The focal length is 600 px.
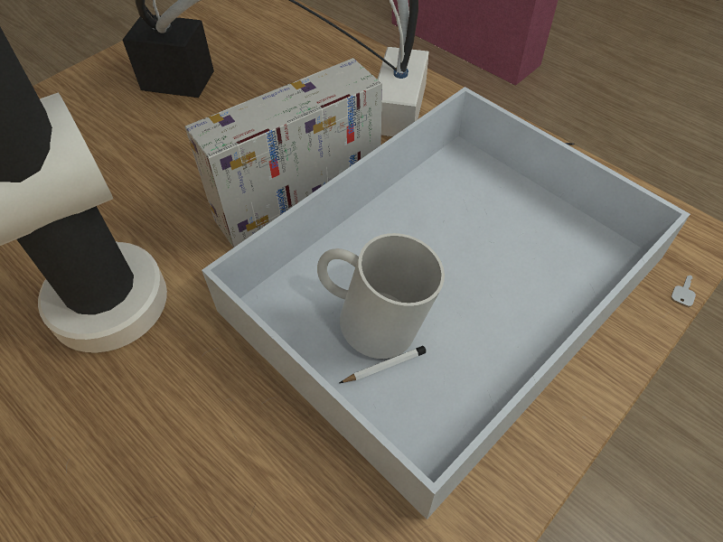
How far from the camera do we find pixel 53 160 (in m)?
0.458

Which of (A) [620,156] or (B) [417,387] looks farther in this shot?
(A) [620,156]

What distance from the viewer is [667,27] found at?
202.0cm

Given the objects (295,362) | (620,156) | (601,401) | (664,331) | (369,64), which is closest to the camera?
(295,362)

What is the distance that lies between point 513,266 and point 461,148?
0.196 meters

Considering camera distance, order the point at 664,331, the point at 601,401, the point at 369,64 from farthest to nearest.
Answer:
1. the point at 369,64
2. the point at 664,331
3. the point at 601,401

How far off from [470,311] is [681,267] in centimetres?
25.0

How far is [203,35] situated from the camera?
0.841m

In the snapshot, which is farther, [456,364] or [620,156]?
[620,156]

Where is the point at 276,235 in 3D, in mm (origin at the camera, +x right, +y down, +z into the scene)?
(-89, -38, 632)

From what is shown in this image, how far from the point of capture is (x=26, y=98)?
16.42 inches

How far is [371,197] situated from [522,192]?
0.186 m

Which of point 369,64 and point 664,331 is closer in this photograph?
point 664,331

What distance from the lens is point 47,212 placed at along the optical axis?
0.477 m

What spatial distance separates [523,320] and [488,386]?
0.088 metres

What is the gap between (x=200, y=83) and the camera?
33.60 inches

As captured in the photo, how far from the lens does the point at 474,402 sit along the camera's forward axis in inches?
22.73

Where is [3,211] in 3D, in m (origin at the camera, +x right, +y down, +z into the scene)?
(-0.271, -0.045, 0.455)

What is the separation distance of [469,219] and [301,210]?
207mm

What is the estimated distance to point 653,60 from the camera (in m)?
1.911

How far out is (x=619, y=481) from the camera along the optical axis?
1.136m

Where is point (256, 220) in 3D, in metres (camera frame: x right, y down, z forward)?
(-0.119, -0.057, 0.679)

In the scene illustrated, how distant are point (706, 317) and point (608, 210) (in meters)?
0.838
